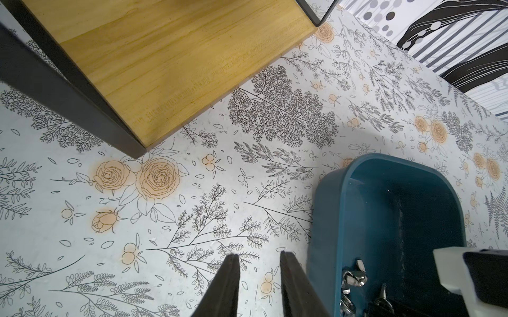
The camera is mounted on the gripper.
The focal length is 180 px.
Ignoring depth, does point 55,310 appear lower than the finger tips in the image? yes
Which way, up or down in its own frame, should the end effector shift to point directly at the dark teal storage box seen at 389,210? down
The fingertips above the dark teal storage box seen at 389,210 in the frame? no
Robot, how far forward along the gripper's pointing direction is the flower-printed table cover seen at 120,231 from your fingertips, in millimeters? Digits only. 55
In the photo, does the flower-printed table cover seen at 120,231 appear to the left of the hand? yes
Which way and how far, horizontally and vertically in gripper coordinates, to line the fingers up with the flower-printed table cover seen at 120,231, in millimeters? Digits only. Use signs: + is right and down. (-124, 42)
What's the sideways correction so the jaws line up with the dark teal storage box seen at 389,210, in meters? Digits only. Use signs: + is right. 0.185
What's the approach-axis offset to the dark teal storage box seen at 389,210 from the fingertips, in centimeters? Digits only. 12.8
